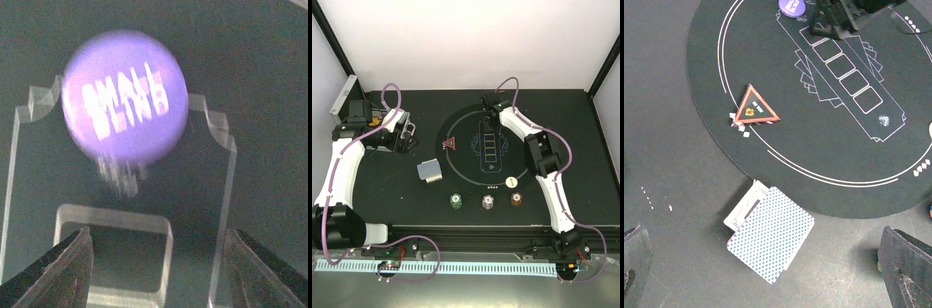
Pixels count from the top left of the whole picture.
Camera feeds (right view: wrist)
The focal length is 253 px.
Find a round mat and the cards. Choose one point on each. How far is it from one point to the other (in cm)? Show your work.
Round mat: pixel (750, 57), depth ≈ 37.8 cm
Cards: pixel (771, 243), depth ≈ 27.5 cm
Gap in the image plane ≈ 24.4 cm
Depth gap = 37.8 − 27.5 = 10.3 cm
Total distance = √(gap in the image plane² + depth gap²) = √(24.4² + 10.3²) = 26.5 cm
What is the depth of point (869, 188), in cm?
36.0
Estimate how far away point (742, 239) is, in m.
0.27
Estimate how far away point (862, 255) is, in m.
0.33
